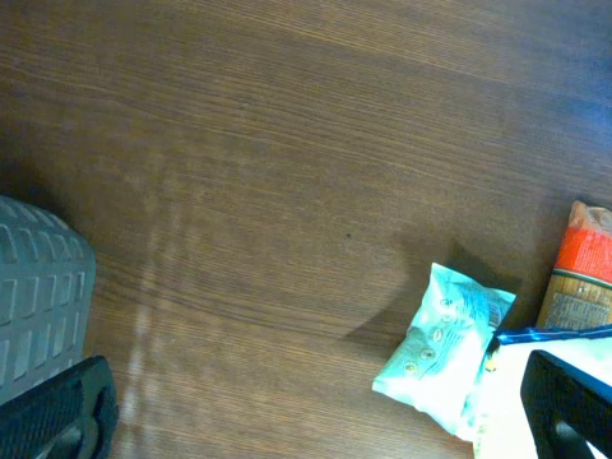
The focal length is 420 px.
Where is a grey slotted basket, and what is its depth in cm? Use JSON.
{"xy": [4, 265], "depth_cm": 22.5}
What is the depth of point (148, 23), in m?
0.382
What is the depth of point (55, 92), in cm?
37.3
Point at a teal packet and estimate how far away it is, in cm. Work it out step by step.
Position in the image: (429, 376)
Endpoints: (423, 410), (475, 280)
Apparent size = sqrt((475 - 423)^2 + (410 - 280)^2) = 140 px
Physical size ≈ 11.7 cm
Distance from the camera = focal length * physical size / apparent size = 420 * 11.7 / 140 = 35.1 cm
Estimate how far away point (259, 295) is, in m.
0.372
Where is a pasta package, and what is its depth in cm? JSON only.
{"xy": [610, 263], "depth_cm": 35.3}
